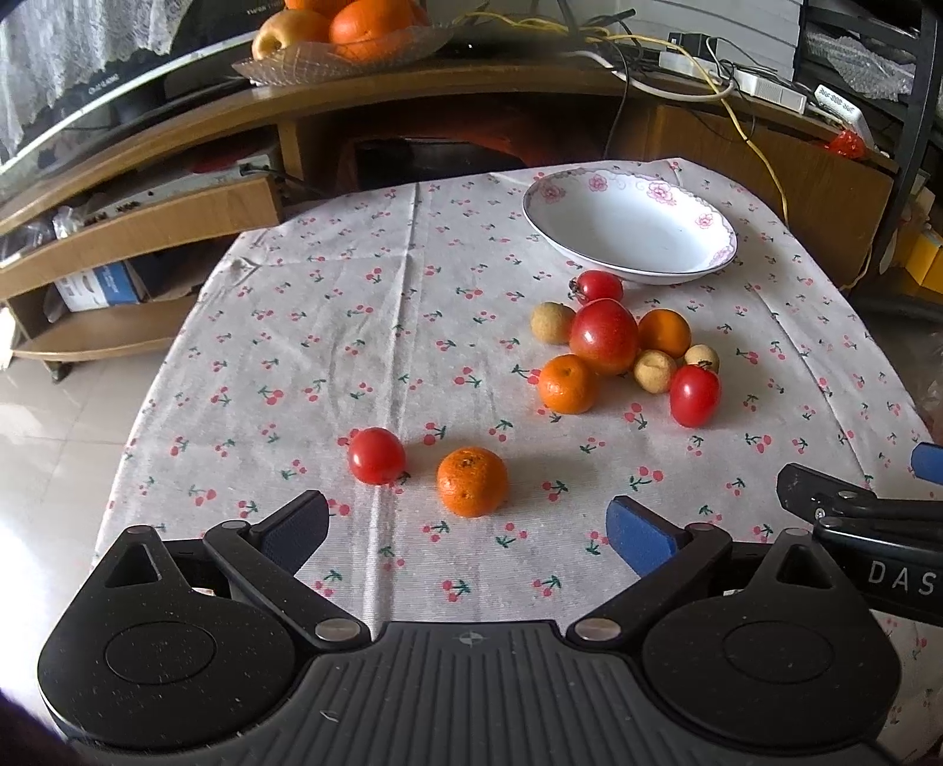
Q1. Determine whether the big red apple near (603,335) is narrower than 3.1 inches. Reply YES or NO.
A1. YES.

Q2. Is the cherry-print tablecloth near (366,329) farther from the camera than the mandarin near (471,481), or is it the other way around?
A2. The cherry-print tablecloth.

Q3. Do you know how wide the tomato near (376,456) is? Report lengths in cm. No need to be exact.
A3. 3 centimeters.

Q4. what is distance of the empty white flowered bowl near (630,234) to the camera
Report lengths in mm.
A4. 351 millimeters.

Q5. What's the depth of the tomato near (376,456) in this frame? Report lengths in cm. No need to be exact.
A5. 21 centimeters.

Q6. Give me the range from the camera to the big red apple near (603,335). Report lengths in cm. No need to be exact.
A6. 23 centimeters.

